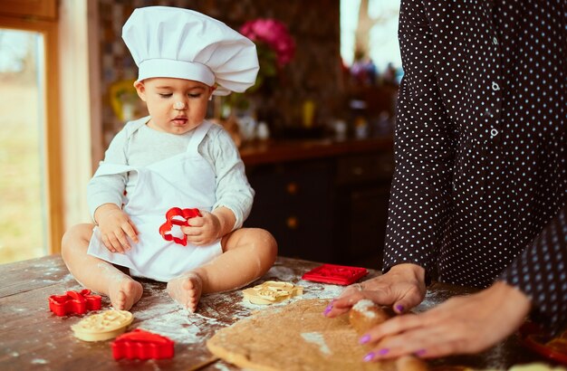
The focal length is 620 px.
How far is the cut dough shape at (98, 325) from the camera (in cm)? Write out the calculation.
Edges: (74, 336), (133, 315)
Real span across the line of sight ≈ 9.5 cm
Apparent span = √((133 - 74)² + (336 - 315)²) = 63 px
Distance from the camera = focal length · real span / apparent span = 620 · 9.5 / 63 = 93.5 cm
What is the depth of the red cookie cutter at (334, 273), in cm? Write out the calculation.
Edges: (306, 271), (363, 277)
Real span across the line of sight ≈ 11.8 cm
Apparent span = √((363 - 306)² + (277 - 271)²) = 57 px
Distance from the camera = focal length · real span / apparent span = 620 · 11.8 / 57 = 128.4 cm
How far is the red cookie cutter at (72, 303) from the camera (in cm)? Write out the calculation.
Edges: (48, 305), (102, 300)
Real span across the line of sight ≈ 9.1 cm
Apparent span = √((102 - 48)² + (305 - 300)²) = 54 px
Distance from the camera = focal length · real span / apparent span = 620 · 9.1 / 54 = 104.5 cm
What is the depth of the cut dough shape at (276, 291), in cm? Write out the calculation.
Edges: (244, 298), (301, 286)
Real span across the line of sight ≈ 10.7 cm
Apparent span = √((301 - 244)² + (298 - 286)²) = 58 px
Distance from the camera = focal length · real span / apparent span = 620 · 10.7 / 58 = 114.4 cm
